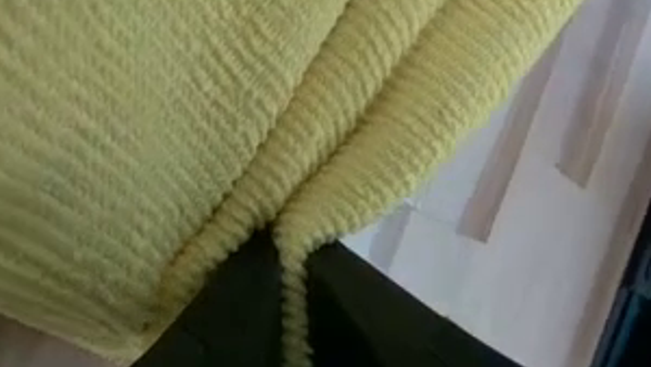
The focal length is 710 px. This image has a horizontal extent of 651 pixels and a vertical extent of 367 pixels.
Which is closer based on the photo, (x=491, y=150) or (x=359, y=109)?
(x=359, y=109)

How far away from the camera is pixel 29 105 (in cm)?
7.1

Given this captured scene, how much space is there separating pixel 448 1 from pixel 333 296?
0.05 m

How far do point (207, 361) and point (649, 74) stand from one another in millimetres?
196

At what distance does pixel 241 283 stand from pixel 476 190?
0.09 metres

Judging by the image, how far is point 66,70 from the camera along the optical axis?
0.240 ft

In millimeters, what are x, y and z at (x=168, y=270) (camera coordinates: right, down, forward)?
(-22, 12, 95)

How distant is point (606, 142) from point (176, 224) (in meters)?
0.15

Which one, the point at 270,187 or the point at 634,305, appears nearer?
the point at 270,187

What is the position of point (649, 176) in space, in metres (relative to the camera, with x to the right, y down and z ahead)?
(0.103, -0.003, 0.245)

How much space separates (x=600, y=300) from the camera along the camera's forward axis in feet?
0.80

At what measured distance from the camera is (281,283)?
8.9 cm

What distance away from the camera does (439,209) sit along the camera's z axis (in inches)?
6.12

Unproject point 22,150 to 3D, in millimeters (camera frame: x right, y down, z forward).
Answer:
(-33, -3, 72)

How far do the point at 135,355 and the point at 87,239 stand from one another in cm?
2.2

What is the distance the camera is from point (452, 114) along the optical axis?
0.11 m

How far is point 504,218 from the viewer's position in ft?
0.59

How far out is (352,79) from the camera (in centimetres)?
10.3

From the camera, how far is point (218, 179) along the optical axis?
0.10m

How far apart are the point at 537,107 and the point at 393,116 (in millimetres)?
80

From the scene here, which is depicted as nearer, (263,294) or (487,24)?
(263,294)

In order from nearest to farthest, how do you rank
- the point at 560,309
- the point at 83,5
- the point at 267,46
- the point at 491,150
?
the point at 83,5 → the point at 267,46 → the point at 491,150 → the point at 560,309

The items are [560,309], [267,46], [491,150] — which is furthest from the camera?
[560,309]
